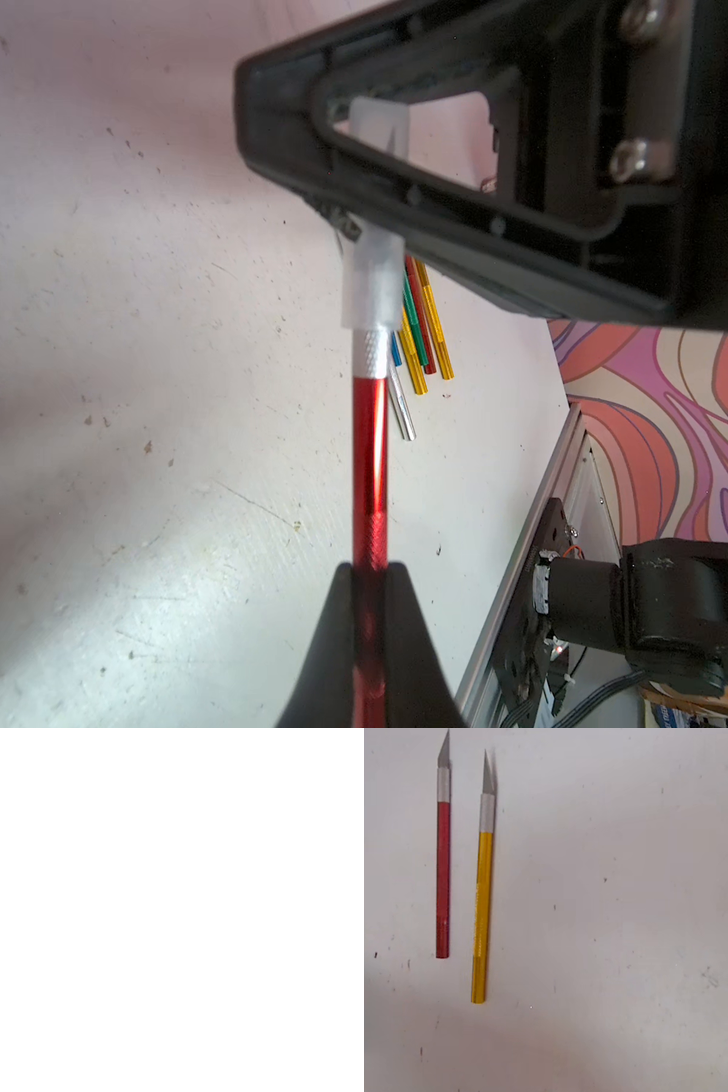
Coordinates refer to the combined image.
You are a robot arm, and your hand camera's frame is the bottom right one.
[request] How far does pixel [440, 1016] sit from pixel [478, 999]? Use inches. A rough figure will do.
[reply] about 2 inches
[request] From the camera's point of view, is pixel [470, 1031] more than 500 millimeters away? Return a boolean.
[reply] false
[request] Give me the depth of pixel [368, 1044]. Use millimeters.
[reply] about 446 millimeters
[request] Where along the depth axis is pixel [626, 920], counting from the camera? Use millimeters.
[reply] about 214 millimeters
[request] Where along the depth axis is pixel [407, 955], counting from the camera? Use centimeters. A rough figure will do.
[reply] about 39 centimeters
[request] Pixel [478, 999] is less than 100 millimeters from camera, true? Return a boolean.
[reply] false
